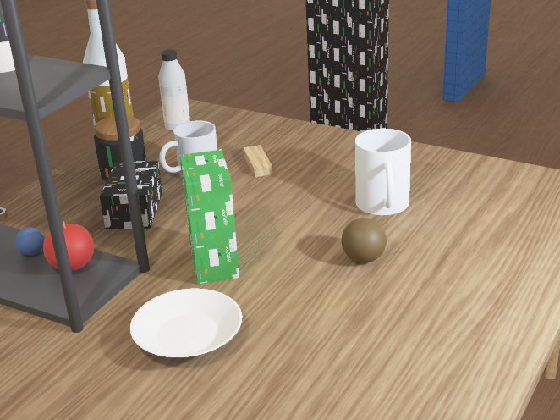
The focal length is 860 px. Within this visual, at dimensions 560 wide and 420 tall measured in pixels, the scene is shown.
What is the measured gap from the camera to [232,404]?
1040mm

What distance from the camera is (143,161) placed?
5.075 feet

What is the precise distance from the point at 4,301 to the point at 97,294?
135mm

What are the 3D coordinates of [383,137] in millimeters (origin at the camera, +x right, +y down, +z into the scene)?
(172, -120, 1431)

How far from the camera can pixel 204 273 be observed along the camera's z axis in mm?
1256

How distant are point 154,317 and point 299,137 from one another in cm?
61.3

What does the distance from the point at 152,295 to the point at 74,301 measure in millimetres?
129

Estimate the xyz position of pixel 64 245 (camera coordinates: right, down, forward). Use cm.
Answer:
(-27.8, 4.6, 111.2)

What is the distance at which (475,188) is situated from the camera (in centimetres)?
146.9

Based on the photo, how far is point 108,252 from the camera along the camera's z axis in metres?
1.35

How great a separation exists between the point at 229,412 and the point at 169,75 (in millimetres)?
837

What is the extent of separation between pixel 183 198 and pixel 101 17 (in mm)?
454

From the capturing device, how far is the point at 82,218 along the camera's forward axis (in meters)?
1.45

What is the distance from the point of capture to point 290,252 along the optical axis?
4.344ft

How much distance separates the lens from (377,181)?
1.38 meters

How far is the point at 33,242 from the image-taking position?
4.287ft

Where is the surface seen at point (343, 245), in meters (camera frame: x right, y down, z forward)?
(0.093, 0.052, 1.274)

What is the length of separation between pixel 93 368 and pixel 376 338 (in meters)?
0.37
